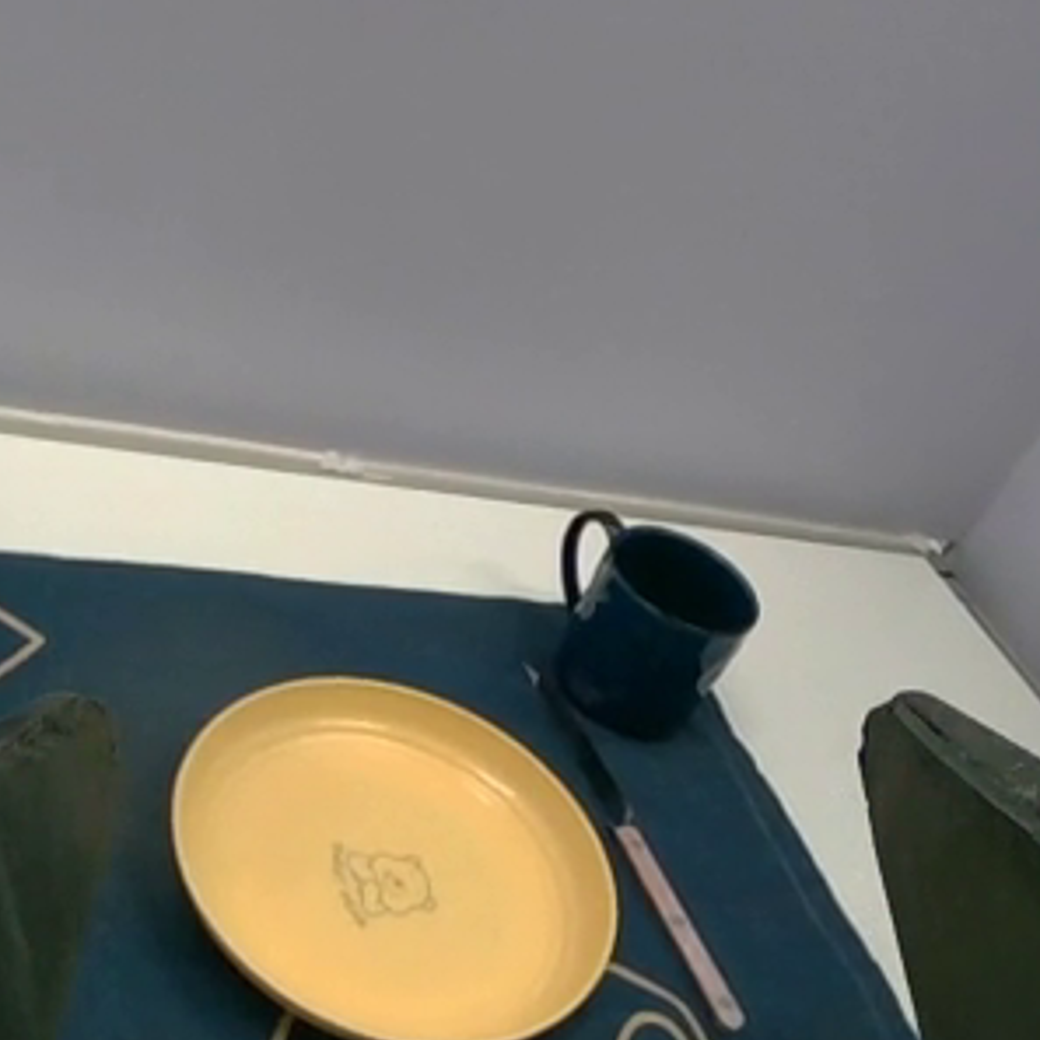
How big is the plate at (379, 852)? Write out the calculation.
Real size ≈ 19.7 cm
Edge pixels: (182, 763), (599, 971)
Apparent size = √((599 - 182)² + (971 - 763)²) = 466 px
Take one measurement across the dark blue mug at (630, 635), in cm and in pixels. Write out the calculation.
Real size ≈ 11.3 cm
Edge pixels: (590, 716), (681, 534)
Apparent size = √((681 - 590)² + (716 - 534)²) = 203 px
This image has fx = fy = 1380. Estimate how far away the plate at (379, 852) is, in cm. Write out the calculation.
Depth = focal length × real size / apparent size = 1380 × 19.7 / 466 = 58.3 cm
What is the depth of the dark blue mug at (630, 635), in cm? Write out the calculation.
Depth = focal length × real size / apparent size = 1380 × 11.3 / 203 = 76.8 cm
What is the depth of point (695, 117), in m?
0.792
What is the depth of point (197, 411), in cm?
81.1
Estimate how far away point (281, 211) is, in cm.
74.5
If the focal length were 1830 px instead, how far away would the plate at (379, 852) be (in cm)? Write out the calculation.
Depth = focal length × real size / apparent size = 1830 × 19.7 / 466 = 77.4 cm
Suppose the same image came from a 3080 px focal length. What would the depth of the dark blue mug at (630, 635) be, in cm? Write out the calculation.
Depth = focal length × real size / apparent size = 3080 × 11.3 / 203 = 171.4 cm
